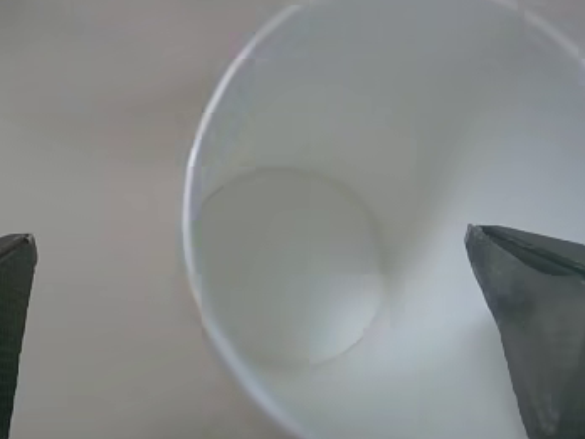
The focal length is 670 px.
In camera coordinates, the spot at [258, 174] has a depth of 173mm.
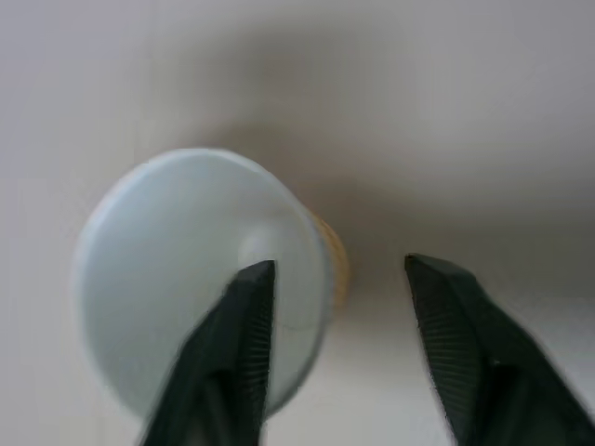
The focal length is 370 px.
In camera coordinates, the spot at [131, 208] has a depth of 113mm.
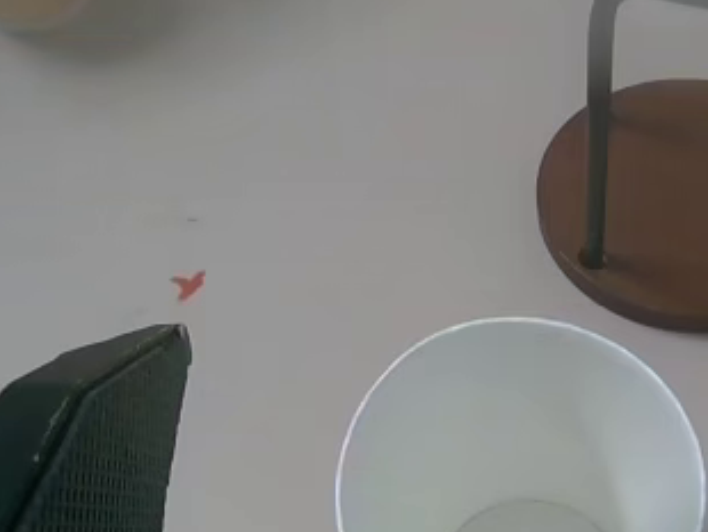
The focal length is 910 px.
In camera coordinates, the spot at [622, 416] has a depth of 211mm.
